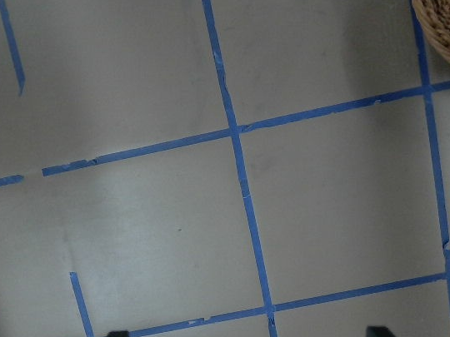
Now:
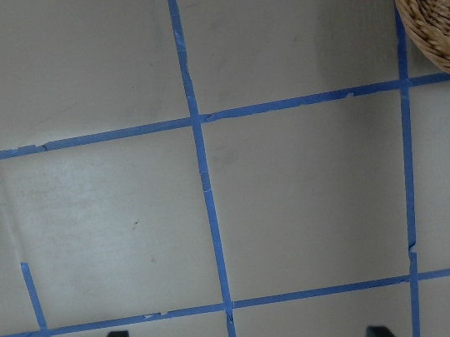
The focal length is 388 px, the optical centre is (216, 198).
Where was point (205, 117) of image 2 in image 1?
[243, 128]
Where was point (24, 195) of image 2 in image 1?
[75, 207]
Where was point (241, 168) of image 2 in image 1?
[277, 174]
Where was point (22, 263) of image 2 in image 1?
[72, 272]
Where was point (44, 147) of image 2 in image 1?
[94, 161]
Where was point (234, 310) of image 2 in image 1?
[275, 314]
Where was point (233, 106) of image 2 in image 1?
[269, 117]
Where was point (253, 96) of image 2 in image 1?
[287, 106]
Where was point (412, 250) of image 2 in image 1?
[447, 248]
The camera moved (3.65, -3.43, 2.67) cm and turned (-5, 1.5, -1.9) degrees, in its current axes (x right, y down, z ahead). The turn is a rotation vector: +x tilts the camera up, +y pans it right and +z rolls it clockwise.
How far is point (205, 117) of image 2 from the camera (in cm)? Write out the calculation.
Match in image 1: (243, 128)
Lens distortion: small
Corrected for the turn = (243, 128) rotated by (5, -1.5, 1.9) degrees = (236, 93)
Parallax in x = 236 - 205 = 31 px
Pixels from centre = 236 - 216 = 20 px
Depth = (focal length * move right - pixels from centre * move ahead) / parallax = (388 * 3.65 - 20 * 2.67) / 31 = (1416.2 - 53.4) / 31 = 1362.8 / 31 = 44.0 cm
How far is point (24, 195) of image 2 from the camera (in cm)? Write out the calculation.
Match in image 1: (75, 207)
Lens distortion: small
Corrected for the turn = (75, 207) rotated by (5, -1.5, 1.9) degrees = (63, 168)
Parallax in x = 63 - 24 = 39 px
Pixels from centre = 63 - 216 = -153 px
Depth = (focal length * move right - pixels from centre * move ahead) / parallax = (388 * 3.65 - (-153) * 2.67) / 39 = (1416.2 - (-408.51)) / 39 = 1824.71 / 39 = 46.8 cm
